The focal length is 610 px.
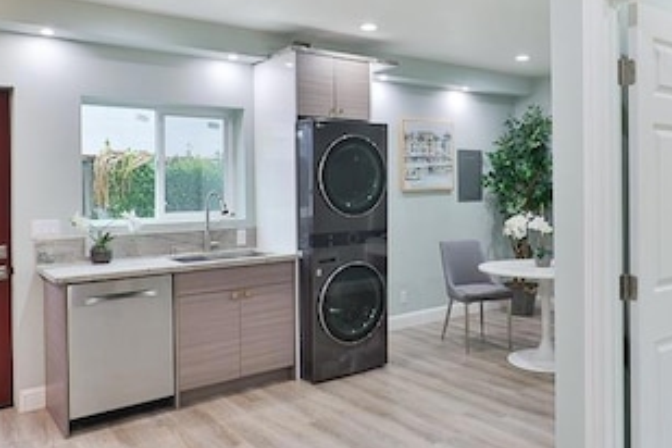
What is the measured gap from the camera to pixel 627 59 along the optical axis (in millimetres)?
1989

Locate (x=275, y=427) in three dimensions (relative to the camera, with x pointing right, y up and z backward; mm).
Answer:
(-334, -1164, -3681)

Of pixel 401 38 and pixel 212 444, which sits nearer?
pixel 212 444

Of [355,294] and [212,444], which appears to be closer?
[212,444]

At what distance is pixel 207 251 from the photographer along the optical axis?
4646 mm

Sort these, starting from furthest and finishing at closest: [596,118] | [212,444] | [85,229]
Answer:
[85,229] → [212,444] → [596,118]

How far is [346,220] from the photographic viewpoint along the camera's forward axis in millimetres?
4493

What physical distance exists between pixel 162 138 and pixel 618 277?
3477 millimetres

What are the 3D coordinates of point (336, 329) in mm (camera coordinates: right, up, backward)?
(20, -750, -4525)

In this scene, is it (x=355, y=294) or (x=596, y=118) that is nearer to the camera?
(x=596, y=118)

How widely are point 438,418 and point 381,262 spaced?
1.36 meters

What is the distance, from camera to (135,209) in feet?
14.7

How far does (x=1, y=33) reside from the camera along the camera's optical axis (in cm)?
387

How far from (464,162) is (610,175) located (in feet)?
14.5

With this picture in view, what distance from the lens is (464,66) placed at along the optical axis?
19.2 ft

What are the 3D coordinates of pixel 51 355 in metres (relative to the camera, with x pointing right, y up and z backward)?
(-1.71, -0.78, -3.95)

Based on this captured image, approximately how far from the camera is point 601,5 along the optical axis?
1.92 meters

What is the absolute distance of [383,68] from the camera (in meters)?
5.11

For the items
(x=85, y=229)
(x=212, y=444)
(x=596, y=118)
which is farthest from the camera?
(x=85, y=229)

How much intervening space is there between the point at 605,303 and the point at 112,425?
2.99 m

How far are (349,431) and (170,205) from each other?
2121 millimetres

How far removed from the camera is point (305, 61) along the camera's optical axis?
4.36m

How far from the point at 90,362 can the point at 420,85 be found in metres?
3.78
